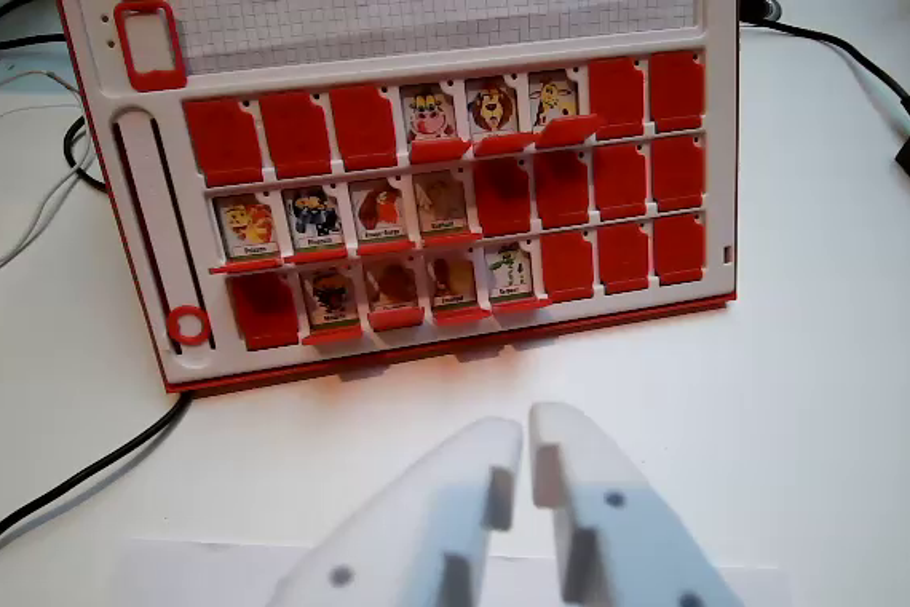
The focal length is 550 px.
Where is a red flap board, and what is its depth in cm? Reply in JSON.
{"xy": [224, 134], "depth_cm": 24.9}
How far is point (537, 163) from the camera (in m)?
0.275
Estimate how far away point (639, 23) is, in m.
0.269
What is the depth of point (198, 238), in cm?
25.8
